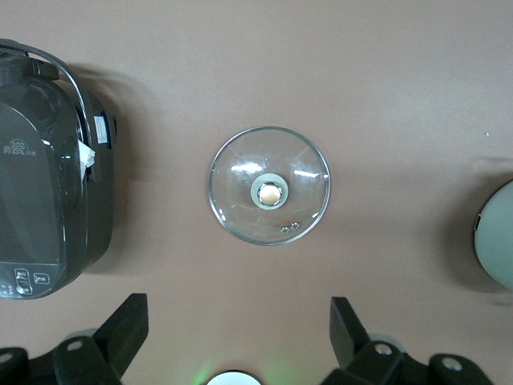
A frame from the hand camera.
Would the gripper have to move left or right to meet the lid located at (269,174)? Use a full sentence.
The lateral correction needed for the lid located at (269,174) is to the right.

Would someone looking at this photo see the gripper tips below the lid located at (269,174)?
Yes.

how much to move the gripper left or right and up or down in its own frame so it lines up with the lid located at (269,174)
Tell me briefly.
Shift 3.0 cm to the right and 6.5 cm up.

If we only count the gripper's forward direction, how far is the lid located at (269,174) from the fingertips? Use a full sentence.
Depth-wise, along the approach, the lid located at (269,174) lies in front of the fingers by 43.9 cm.

